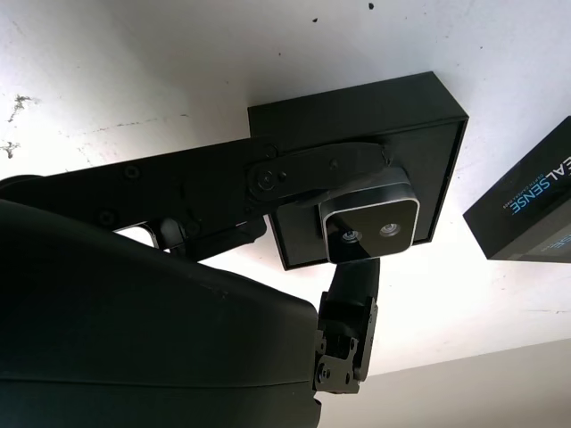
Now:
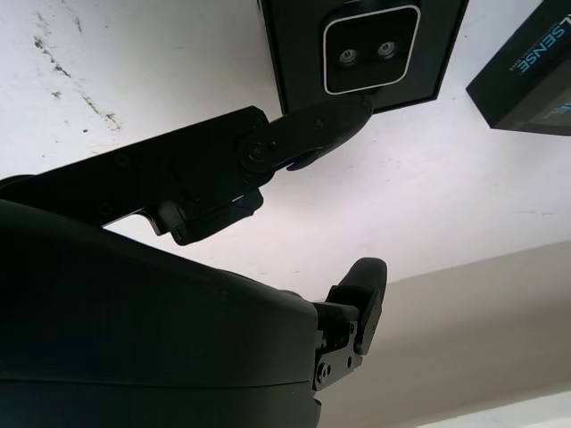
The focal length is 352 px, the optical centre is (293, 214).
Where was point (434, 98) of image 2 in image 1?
[429, 241]
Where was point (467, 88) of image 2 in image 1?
[464, 215]
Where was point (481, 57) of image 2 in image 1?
[475, 192]
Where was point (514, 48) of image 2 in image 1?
[506, 188]
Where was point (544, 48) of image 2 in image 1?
[533, 195]
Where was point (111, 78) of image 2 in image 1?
hidden
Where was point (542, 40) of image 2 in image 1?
[530, 188]
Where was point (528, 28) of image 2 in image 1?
[517, 173]
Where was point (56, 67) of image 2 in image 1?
hidden
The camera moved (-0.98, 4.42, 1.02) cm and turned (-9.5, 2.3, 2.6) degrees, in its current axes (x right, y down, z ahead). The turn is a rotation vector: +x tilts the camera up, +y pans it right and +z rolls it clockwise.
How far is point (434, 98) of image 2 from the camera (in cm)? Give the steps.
Same point in image 1: (429, 241)
Lens distortion: small
Without the rotation = (429, 241) rotated by (9.5, -2.3, -2.6) degrees = (413, 177)
Parallax in y = 177 - 98 = 79 px
Pixels from centre = 177 - 214 = -37 px
Depth = (focal length * move down - pixels from centre * move ahead) / parallax = (352 * 4.42 - (-37) * 1.02) / 79 = (1555.84 - (-37.74)) / 79 = 1593.58 / 79 = 20.2 cm
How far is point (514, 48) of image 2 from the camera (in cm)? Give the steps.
Same point in image 1: (506, 188)
Lens distortion: small
Without the rotation = (506, 188) rotated by (9.5, -2.3, -2.6) degrees = (490, 120)
Parallax in y = 120 - 48 = 72 px
Pixels from centre = 120 - 214 = -94 px
Depth = (focal length * move down - pixels from centre * move ahead) / parallax = (352 * 4.42 - (-94) * 1.02) / 72 = (1555.84 - (-95.88)) / 72 = 1651.72 / 72 = 22.9 cm
